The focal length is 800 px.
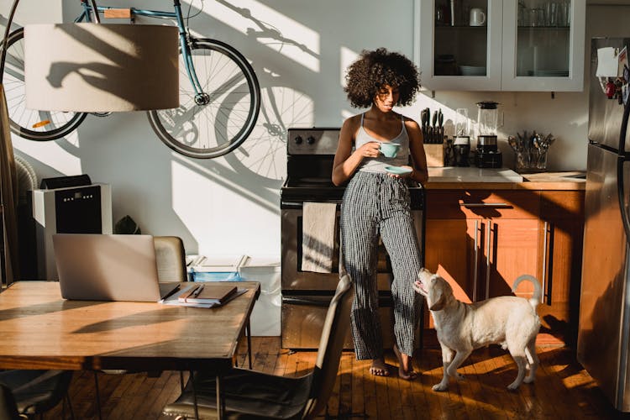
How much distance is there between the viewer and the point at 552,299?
4234mm

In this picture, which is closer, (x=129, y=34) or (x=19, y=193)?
(x=129, y=34)

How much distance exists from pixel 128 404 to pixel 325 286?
1.15 m

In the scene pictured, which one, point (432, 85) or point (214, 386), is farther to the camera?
point (432, 85)

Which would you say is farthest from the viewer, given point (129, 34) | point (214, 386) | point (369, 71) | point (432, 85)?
point (432, 85)

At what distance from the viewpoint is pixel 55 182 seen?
425 cm

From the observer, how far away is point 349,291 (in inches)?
95.2

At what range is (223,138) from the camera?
4699 mm

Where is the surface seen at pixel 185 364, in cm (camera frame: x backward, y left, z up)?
(-225, 37, -44)

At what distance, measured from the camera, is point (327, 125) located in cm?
470

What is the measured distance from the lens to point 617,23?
4.58 m

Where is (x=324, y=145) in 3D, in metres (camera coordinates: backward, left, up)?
(-4.42, -0.05, 0.36)

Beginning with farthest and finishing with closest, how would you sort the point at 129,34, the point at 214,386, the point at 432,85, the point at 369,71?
the point at 432,85
the point at 369,71
the point at 214,386
the point at 129,34

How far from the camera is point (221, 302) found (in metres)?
2.78

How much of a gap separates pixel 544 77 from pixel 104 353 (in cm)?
300

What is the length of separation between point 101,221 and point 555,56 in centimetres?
267

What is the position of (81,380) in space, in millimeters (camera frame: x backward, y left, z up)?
(-3846, 1127, -820)

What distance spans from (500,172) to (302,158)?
1102 mm

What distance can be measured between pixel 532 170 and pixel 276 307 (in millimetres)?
1669

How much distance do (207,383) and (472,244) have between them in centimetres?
196

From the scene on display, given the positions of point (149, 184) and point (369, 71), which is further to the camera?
point (149, 184)

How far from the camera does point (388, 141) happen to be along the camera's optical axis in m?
3.68

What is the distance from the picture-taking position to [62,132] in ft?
15.1
